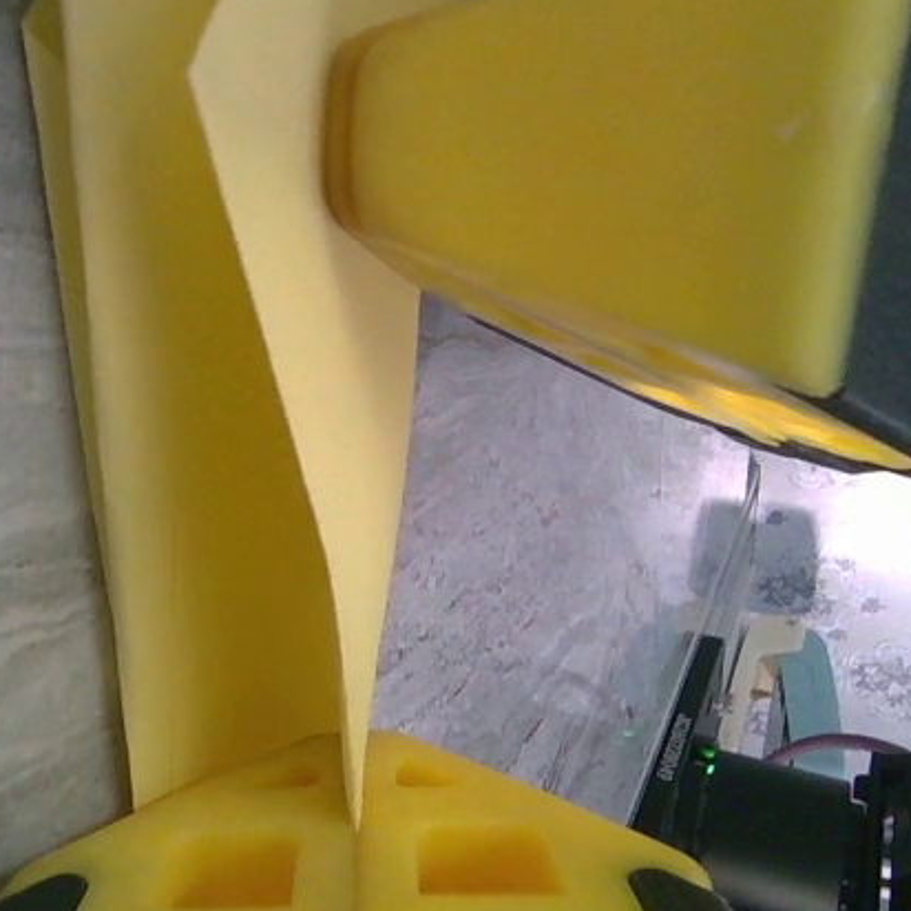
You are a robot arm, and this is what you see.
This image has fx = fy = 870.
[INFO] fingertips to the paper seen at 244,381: 4.6 centimeters
